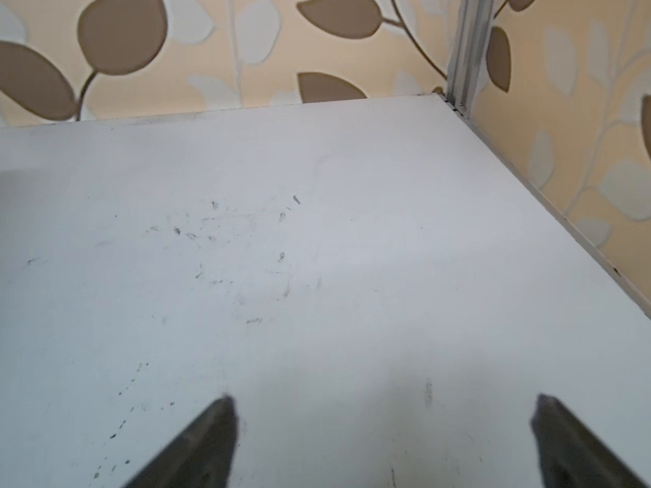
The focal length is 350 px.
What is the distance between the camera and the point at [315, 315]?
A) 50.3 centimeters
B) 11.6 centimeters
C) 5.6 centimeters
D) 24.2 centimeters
D
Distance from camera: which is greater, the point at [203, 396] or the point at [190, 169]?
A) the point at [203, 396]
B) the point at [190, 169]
B
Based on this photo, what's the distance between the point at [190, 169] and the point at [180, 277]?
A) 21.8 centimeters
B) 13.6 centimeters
B
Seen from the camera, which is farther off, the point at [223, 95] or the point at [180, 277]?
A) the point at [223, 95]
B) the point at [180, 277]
A
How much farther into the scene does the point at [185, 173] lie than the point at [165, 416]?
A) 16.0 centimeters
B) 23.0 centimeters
A
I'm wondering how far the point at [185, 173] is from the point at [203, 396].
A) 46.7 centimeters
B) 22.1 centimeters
B
